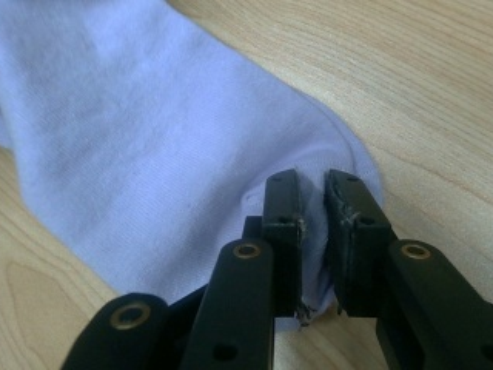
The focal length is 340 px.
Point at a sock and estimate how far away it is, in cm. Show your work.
Position in the image: (144, 139)
Edge pixels: (76, 253), (214, 39)
Size in pixels = sqrt((214 - 76)**2 + (253 - 39)**2) = 255 px
Physical size ~ 9.3 cm
Depth = focal length * physical size / size in pixels = 340 * 9.3 / 255 = 12.4 cm
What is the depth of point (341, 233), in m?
0.079
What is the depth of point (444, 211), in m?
0.108
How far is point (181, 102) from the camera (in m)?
0.123
